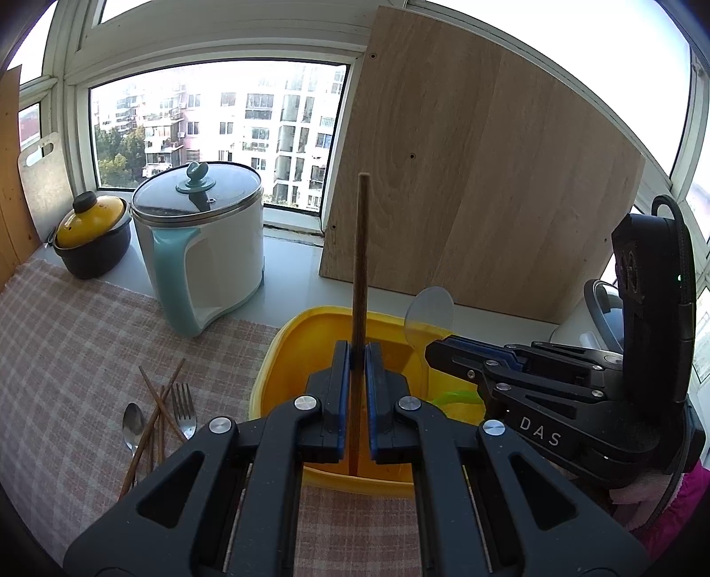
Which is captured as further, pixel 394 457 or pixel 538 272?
pixel 538 272

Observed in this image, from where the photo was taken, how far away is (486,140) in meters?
0.303

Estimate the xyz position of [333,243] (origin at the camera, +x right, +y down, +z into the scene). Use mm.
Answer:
(-33, -53, 395)

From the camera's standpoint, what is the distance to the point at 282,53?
0.299 m

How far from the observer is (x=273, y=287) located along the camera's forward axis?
0.386 metres

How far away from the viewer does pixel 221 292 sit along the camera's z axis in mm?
293

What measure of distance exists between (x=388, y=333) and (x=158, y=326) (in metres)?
0.289

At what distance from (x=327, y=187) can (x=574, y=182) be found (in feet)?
1.405

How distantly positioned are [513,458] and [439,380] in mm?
159

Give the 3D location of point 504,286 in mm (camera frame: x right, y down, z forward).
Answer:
(254, 11, 421)

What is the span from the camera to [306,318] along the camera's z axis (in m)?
0.178

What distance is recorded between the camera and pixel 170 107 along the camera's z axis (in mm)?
364

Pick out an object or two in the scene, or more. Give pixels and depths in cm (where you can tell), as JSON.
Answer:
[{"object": "yellow tub", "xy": [284, 351], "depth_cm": 16.3}, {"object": "brown chopstick", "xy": [360, 266]}]

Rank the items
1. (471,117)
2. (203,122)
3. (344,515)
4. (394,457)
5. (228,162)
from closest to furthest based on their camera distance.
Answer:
(394,457) < (344,515) < (471,117) < (228,162) < (203,122)

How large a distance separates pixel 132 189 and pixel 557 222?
88.4cm

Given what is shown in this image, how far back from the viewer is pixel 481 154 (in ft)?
1.031

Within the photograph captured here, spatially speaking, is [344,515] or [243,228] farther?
[243,228]

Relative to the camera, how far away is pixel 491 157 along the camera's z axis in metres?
0.314
